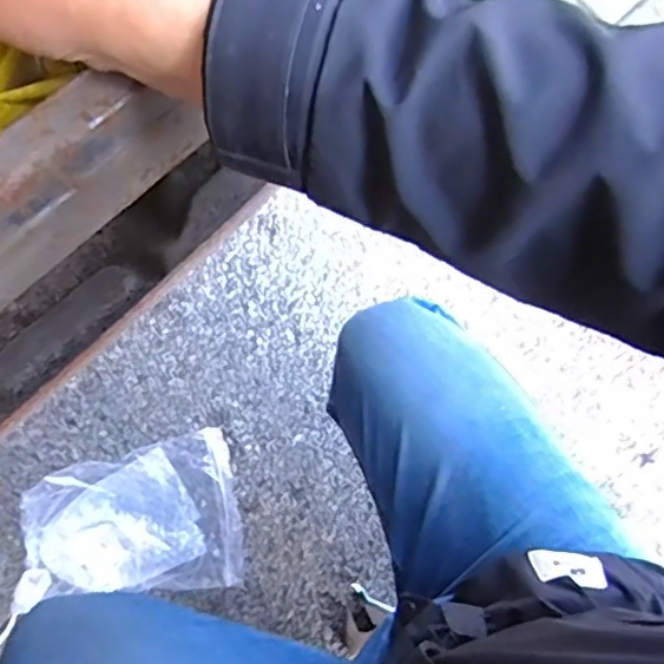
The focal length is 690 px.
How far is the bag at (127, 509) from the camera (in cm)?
84.7
